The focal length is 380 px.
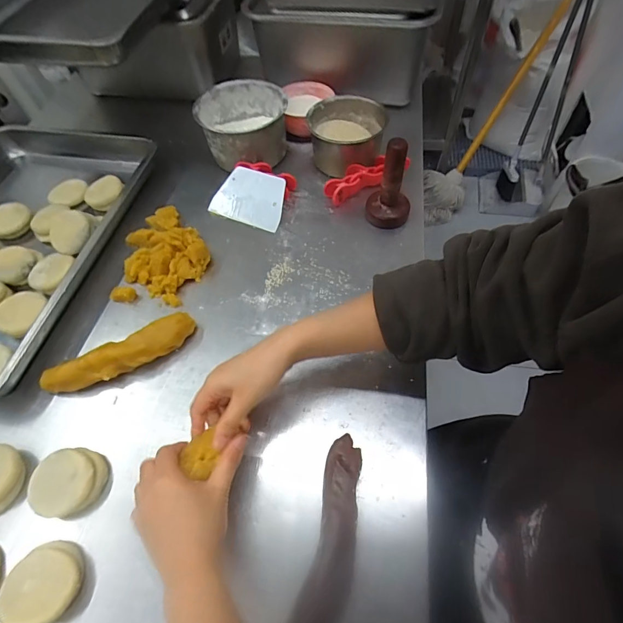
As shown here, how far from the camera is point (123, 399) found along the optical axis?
0.468 m

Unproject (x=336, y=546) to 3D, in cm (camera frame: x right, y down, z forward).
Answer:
(2.3, 21.6, 34.3)

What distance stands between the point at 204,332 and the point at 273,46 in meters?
0.598

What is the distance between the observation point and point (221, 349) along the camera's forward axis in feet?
1.636

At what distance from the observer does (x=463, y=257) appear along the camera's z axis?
0.341 metres

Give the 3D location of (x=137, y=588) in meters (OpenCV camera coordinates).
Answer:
(-0.169, 0.269, 0.367)

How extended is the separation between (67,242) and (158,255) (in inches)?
5.35

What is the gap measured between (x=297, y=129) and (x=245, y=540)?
659 millimetres

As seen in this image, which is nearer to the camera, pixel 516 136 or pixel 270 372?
pixel 270 372

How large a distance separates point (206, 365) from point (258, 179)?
1.041 ft

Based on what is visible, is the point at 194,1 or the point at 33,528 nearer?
the point at 33,528

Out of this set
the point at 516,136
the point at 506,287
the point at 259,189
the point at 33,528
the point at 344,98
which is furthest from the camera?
the point at 516,136

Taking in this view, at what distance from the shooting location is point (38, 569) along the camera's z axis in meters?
0.359

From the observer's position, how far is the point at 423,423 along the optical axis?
0.430 meters

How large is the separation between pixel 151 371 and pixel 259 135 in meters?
0.403

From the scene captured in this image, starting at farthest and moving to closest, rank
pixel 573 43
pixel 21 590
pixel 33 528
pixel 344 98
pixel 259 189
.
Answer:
pixel 573 43 → pixel 344 98 → pixel 259 189 → pixel 33 528 → pixel 21 590

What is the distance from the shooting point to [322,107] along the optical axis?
66.8 centimetres

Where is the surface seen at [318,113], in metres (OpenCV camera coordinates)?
(0.012, -0.342, 0.666)

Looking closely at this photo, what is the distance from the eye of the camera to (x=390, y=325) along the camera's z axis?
1.191 ft

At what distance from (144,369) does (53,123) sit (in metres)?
1.893

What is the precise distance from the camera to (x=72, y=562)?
0.369 m

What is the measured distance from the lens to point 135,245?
598 millimetres

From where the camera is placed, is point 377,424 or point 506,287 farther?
point 377,424
